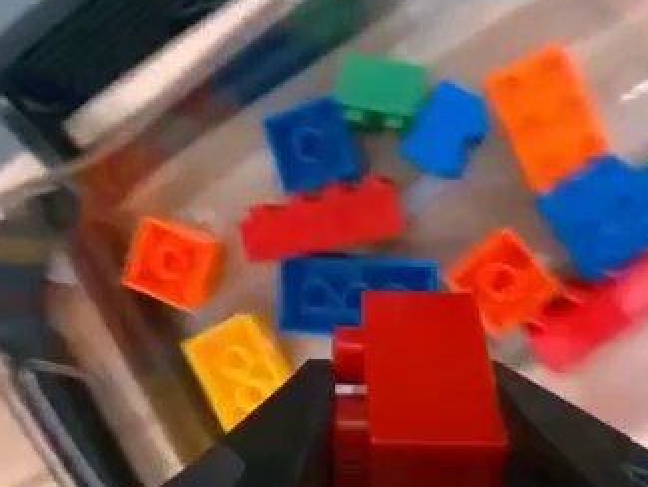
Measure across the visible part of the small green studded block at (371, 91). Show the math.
Physical span ≈ 3.3 cm
Opposite edges: (335, 82), (419, 103)
Apparent span = √((419 − 335)² + (103 − 82)²) = 87 px
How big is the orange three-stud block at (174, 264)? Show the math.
Physical span ≈ 3.9 cm
Opposite edges: (130, 250), (215, 277)
Apparent span = √((215 − 130)² + (277 − 250)²) = 89 px
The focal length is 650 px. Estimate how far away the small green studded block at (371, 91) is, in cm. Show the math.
Distance = focal length × physical span ÷ apparent span = 650 × 3.3 ÷ 87 = 24.7 cm
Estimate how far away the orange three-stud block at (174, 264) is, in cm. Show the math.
Distance = focal length × physical span ÷ apparent span = 650 × 3.9 ÷ 89 = 28.5 cm
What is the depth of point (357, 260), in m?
0.264
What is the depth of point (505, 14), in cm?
26.9
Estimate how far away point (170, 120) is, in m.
0.285
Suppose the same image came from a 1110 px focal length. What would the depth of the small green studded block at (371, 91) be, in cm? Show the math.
Distance = focal length × physical span ÷ apparent span = 1110 × 3.3 ÷ 87 = 42.1 cm
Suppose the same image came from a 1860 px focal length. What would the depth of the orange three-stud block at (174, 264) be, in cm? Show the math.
Distance = focal length × physical span ÷ apparent span = 1860 × 3.9 ÷ 89 = 81.5 cm
